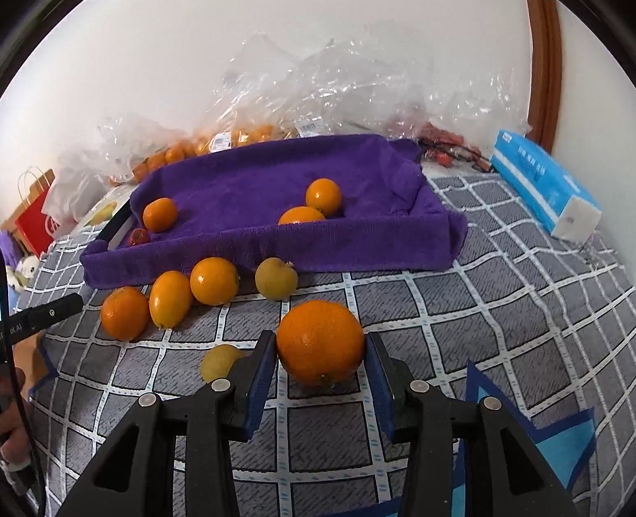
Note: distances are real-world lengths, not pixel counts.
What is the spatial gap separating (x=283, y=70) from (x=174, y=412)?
1.537ft

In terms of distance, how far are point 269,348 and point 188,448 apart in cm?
5.8

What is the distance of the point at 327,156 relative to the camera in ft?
1.010

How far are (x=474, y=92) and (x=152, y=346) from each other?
0.544 meters

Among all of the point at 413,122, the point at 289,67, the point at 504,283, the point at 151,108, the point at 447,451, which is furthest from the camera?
the point at 151,108

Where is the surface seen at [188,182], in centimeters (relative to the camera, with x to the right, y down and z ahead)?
(-18.1, -10.8, 30.9)

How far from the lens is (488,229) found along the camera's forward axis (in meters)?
0.195

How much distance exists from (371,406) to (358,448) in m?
0.022

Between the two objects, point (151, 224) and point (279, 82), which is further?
point (279, 82)

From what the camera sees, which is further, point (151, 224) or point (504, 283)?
point (151, 224)

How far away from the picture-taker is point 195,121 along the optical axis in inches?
17.27

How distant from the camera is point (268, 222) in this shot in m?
0.219

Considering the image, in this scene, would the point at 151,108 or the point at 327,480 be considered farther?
the point at 151,108

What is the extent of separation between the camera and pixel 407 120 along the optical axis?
0.993 ft

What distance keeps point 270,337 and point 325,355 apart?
2.7 centimetres

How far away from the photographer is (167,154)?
0.401 m

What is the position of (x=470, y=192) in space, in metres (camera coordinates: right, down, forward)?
(0.169, -0.076, 0.238)

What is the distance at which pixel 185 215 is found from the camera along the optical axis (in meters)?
0.250

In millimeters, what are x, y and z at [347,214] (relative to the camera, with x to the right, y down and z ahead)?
(25, -37, 212)

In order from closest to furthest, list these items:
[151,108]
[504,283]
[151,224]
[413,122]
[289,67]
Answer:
[504,283]
[151,224]
[413,122]
[289,67]
[151,108]

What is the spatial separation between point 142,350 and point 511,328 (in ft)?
0.791

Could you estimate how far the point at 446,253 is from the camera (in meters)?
0.158

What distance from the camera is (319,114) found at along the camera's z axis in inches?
12.96
